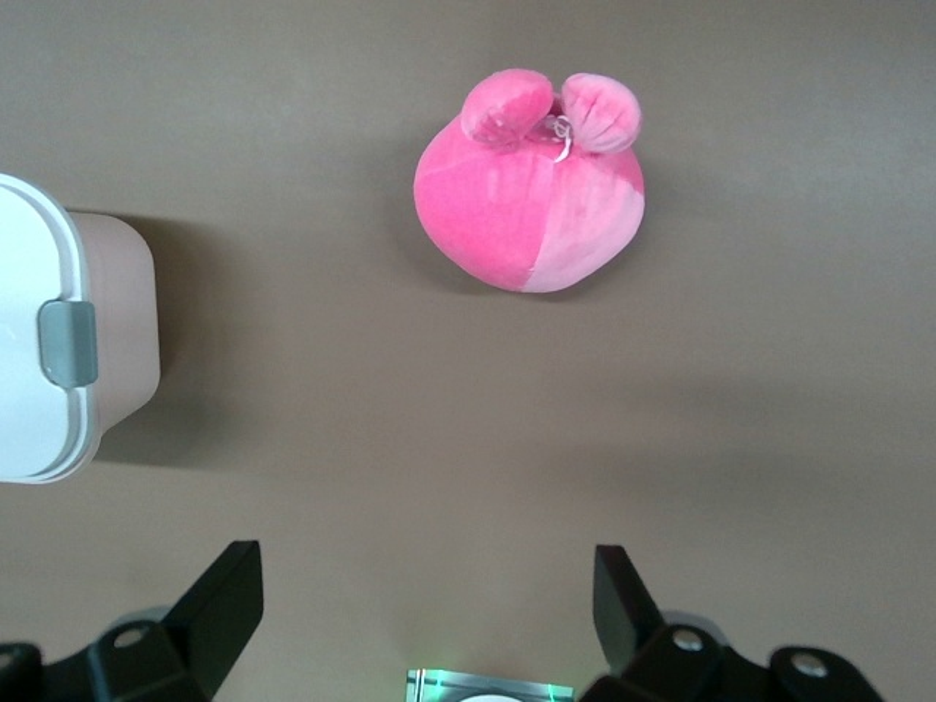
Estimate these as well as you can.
required lateral move for the bright pink plush toy seen at (528, 189):
right
fingertip-to-lid seen at (47, 310) distance:
0.396 m
estimated depth of the bright pink plush toy seen at (528, 189):
0.394 m
the bright pink plush toy seen at (528, 189) offset above or below gripper aim (wrist camera):
up 0.146 m
